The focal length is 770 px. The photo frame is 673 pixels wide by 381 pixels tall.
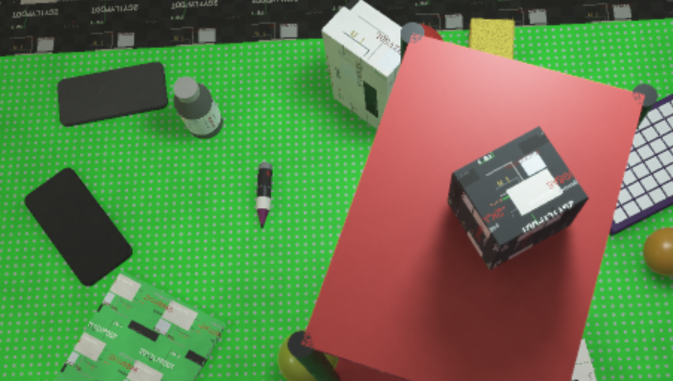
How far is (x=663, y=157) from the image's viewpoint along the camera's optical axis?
975mm

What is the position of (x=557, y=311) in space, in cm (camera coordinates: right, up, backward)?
(14.5, -8.0, -49.3)

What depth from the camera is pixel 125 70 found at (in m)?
1.09

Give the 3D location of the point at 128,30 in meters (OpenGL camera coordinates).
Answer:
(-0.530, 0.406, -2.008)

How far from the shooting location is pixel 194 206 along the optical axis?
40.27 inches

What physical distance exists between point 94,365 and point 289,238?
0.29m

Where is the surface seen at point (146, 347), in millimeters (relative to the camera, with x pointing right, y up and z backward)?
(-236, -196, -950)

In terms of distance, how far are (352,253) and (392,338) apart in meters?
0.06

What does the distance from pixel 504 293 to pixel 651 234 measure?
50.5cm

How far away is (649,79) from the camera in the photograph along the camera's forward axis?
40.65 inches

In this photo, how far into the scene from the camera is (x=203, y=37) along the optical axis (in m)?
1.98

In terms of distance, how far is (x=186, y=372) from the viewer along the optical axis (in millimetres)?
935

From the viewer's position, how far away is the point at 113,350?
95.2 centimetres

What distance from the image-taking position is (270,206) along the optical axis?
1003 millimetres

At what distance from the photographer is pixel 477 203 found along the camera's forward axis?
46.5cm
